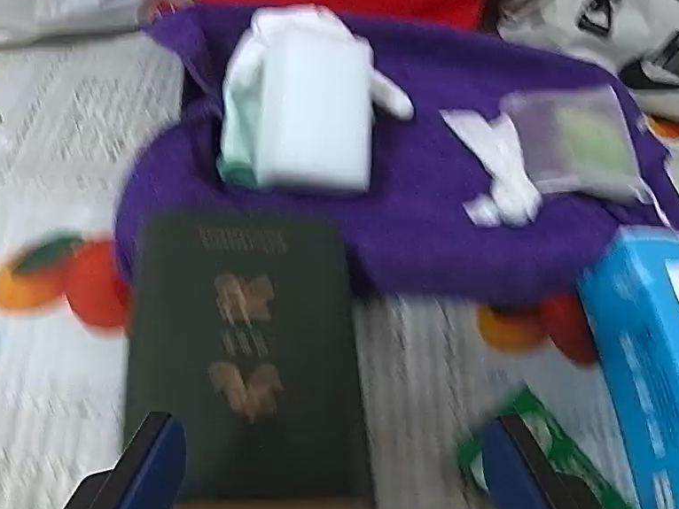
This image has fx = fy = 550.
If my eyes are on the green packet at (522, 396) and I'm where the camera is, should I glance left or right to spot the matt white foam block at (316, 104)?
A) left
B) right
A
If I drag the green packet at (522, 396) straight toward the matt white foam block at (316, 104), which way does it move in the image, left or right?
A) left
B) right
A
